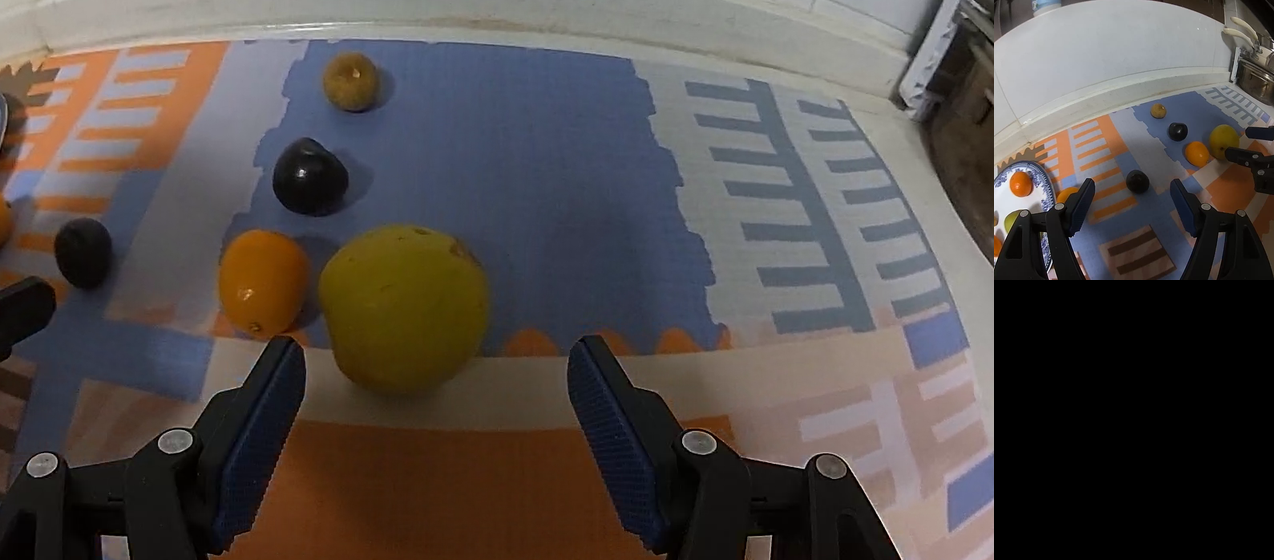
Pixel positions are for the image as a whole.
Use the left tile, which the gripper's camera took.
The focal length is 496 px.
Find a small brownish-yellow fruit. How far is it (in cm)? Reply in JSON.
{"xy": [351, 81], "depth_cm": 21.8}
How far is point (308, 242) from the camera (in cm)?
18.4
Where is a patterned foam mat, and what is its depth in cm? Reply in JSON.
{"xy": [590, 155], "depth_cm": 21.7}
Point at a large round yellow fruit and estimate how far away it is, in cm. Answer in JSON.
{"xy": [403, 305], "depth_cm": 12.2}
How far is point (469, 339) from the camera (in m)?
0.129
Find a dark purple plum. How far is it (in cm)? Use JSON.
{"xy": [309, 176], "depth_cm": 17.7}
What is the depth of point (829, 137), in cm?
23.6
